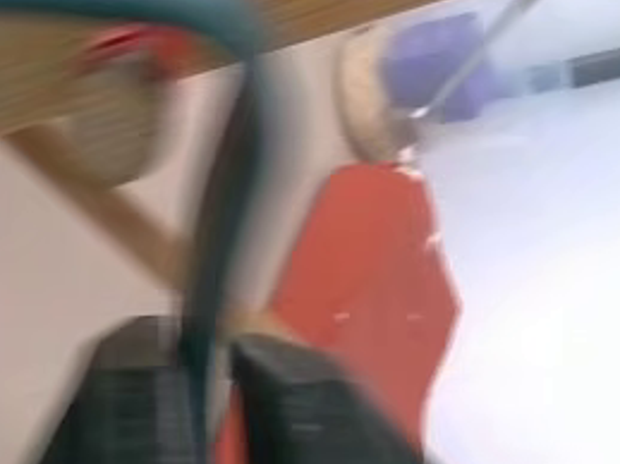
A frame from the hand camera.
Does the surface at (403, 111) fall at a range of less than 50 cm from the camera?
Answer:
no
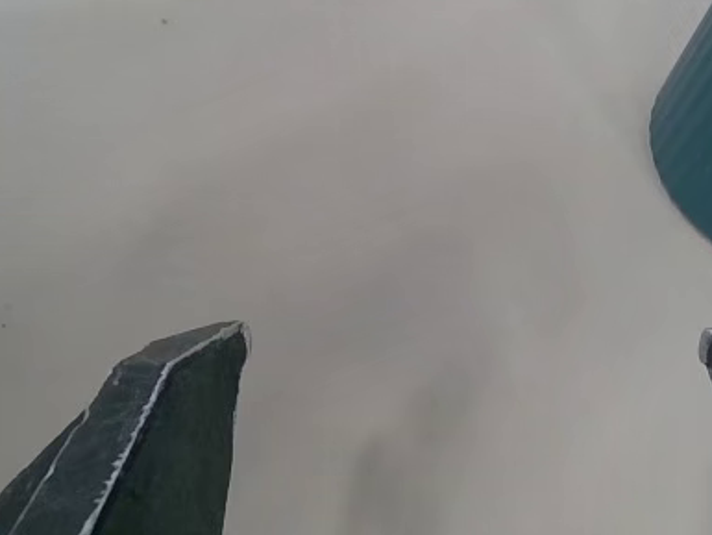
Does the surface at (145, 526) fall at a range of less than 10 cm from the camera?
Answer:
yes
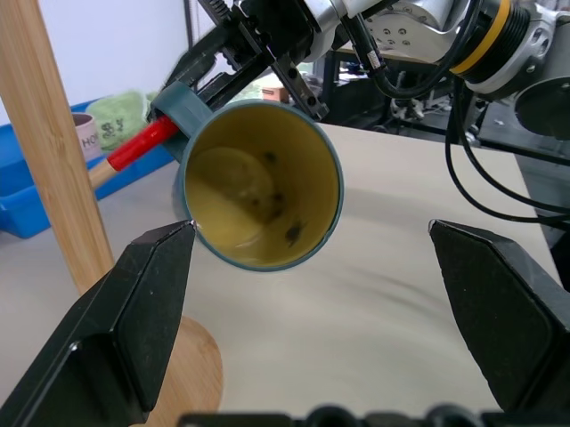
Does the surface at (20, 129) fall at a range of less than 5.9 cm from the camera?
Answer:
no
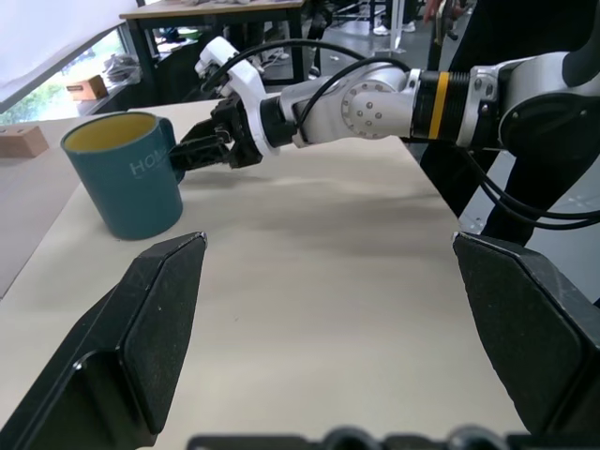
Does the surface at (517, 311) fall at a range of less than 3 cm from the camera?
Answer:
no
